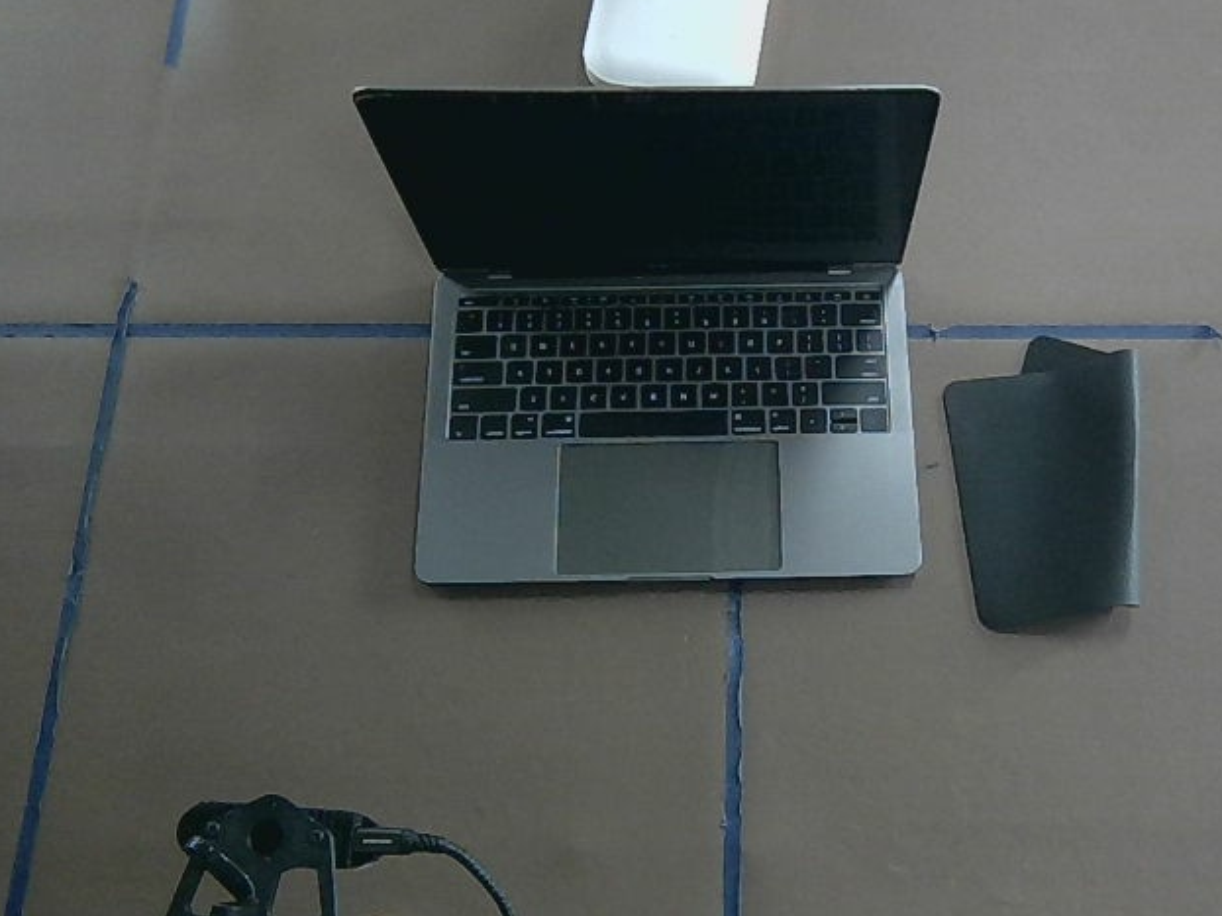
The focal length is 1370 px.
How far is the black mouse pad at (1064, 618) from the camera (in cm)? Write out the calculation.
Edge pixels: (989, 630), (1138, 605)
Real span ≈ 9.0 cm
Span in the image = √((1138 - 989)² + (630 - 605)²) = 151 px
Distance = focal length · real span / span in the image = 1370 · 9.0 / 151 = 81.7 cm
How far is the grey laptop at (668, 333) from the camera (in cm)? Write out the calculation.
Edge pixels: (428, 333), (907, 333)
Real span ≈ 31.1 cm
Span in the image = 907 - 428 = 479 px
Distance = focal length · real span / span in the image = 1370 · 31.1 / 479 = 88.9 cm
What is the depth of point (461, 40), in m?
0.979
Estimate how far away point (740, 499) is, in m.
0.850
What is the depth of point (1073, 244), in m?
0.927
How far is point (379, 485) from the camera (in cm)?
85.8
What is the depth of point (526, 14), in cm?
98.4
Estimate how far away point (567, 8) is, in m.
0.984
